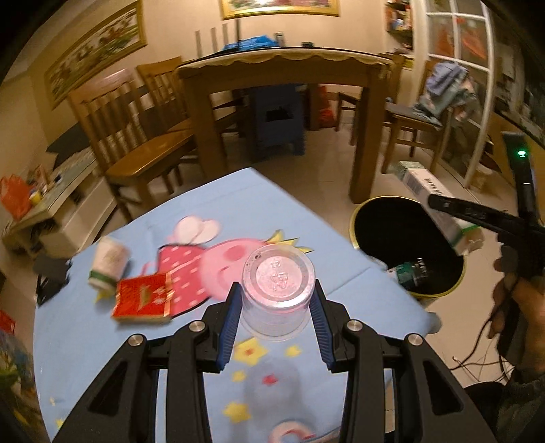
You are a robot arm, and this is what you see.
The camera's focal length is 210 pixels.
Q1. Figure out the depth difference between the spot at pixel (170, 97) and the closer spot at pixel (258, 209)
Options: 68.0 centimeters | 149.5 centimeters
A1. 68.0 centimeters

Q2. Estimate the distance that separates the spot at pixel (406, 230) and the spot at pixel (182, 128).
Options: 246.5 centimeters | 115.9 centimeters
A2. 115.9 centimeters

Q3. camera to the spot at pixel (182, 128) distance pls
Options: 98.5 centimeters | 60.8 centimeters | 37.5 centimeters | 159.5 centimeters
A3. 98.5 centimeters

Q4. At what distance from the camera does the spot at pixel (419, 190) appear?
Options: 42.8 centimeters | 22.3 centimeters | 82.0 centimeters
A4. 22.3 centimeters

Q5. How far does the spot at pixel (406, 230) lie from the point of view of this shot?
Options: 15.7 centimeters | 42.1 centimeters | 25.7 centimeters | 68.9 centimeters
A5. 42.1 centimeters

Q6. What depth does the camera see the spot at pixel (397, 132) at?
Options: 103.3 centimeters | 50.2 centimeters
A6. 103.3 centimeters

